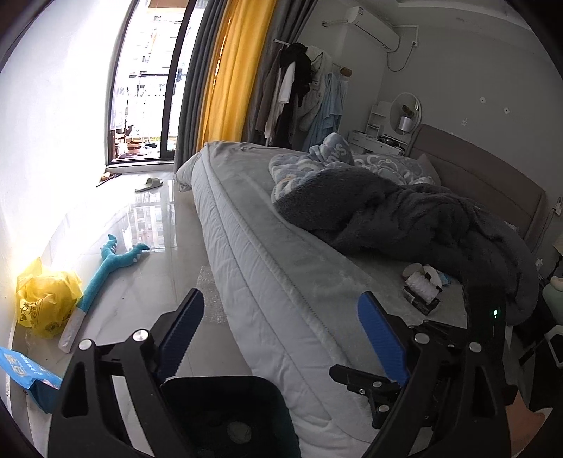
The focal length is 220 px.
<question>What depth does the camera see the surface at 309,281 at in meters? Leave out the unit.</question>
<answer>0.33</answer>
<question>What depth does the camera see the surface at 239,185 at in meters? Leave out the unit.</question>
<answer>0.61</answer>
<question>What depth does the camera see the surface at 323,111 at in meters? Leave out the unit.</question>
<answer>1.82</answer>
<question>What depth does the camera see the surface at 456,181 at in meters? Leave out the unit.</question>
<answer>1.41</answer>
<question>What depth does the camera see the surface at 102,171 at in meters? Leave out the unit.</question>
<answer>1.44</answer>
<question>What depth does the camera see the surface at 120,205 at in meters? Leave out the unit.</question>
<answer>1.15</answer>
